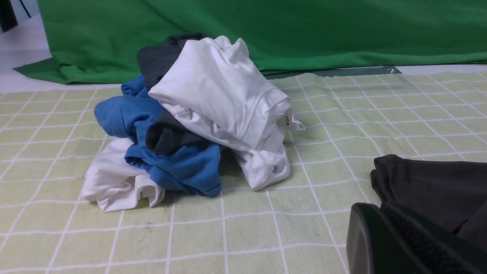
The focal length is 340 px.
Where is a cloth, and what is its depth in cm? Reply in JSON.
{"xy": [119, 183], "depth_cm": 33.7}
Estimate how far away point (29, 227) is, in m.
0.314
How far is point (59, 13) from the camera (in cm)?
58.7
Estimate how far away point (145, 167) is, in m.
0.336
